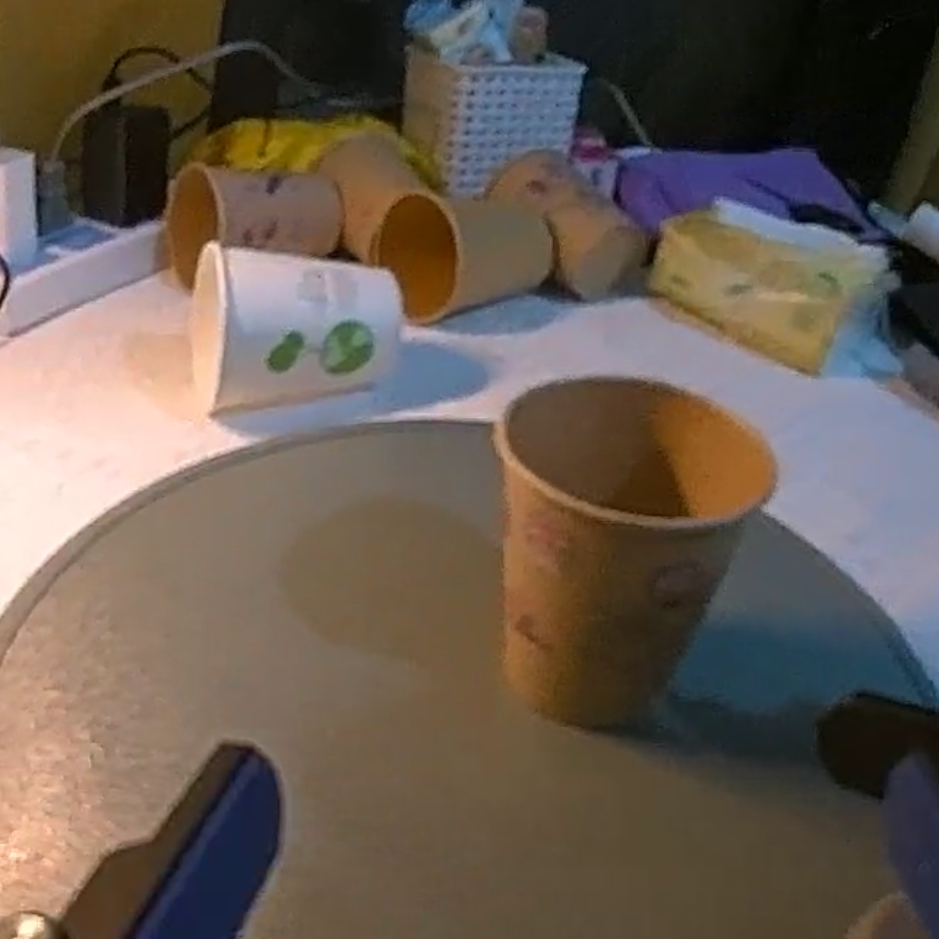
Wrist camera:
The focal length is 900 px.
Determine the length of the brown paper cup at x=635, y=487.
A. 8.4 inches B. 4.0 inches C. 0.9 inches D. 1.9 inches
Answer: B
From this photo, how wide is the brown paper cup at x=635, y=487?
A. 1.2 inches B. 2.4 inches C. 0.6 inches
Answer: B
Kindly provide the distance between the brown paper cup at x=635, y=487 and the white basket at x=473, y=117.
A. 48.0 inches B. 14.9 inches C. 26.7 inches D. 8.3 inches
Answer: B
